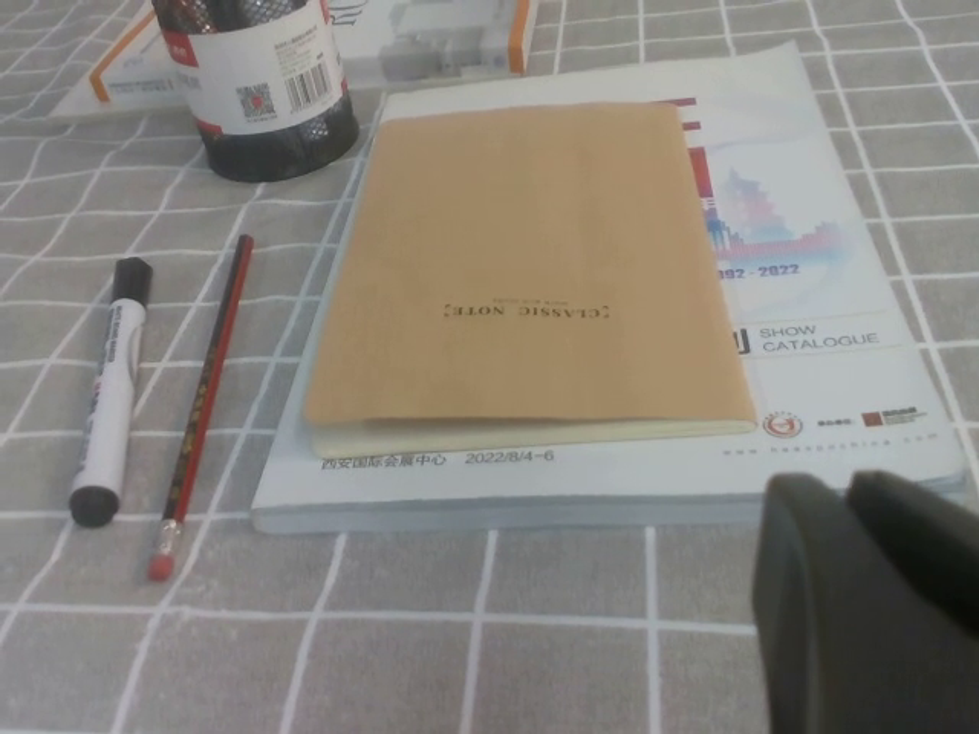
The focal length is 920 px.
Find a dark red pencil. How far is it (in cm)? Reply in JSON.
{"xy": [181, 488], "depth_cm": 31.5}
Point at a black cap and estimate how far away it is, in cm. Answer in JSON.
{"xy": [133, 276], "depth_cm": 40.2}
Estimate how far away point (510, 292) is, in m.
0.33
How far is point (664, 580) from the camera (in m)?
0.27
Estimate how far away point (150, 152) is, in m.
0.52
